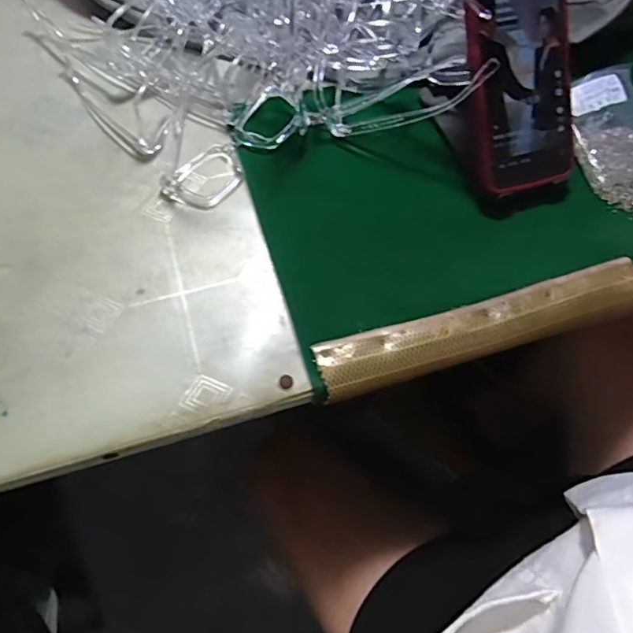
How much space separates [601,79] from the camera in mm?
451

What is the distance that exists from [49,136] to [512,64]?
1.258ft

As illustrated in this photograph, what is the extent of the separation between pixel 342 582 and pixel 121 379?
325 millimetres

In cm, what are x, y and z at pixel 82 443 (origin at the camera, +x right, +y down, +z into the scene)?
(-14.8, 7.9, 32.7)

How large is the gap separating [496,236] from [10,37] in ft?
1.649

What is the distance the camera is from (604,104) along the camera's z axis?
0.447m

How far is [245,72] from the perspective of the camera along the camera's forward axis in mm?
482

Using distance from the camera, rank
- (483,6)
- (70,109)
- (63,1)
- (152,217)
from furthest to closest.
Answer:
1. (63,1)
2. (70,109)
3. (152,217)
4. (483,6)

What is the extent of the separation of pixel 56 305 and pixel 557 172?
39.7 cm

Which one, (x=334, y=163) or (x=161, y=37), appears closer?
(x=334, y=163)

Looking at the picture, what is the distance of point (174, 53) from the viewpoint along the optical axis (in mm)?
486

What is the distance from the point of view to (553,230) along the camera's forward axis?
0.421 m

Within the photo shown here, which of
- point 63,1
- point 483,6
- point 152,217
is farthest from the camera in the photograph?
point 63,1

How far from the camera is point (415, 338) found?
1.203 ft

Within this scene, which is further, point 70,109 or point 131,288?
point 70,109

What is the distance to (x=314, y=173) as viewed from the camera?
0.429 metres

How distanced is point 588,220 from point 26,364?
1.442 feet

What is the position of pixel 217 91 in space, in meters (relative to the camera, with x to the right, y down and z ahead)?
(-0.088, -0.200, 0.445)

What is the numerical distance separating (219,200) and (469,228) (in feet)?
0.672

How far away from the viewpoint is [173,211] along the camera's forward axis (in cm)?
40.8

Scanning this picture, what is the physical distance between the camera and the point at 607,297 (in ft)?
1.294

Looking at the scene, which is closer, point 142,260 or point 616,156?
point 142,260

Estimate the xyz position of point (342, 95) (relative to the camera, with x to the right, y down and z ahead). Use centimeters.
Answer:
(2.3, -20.7, 47.4)
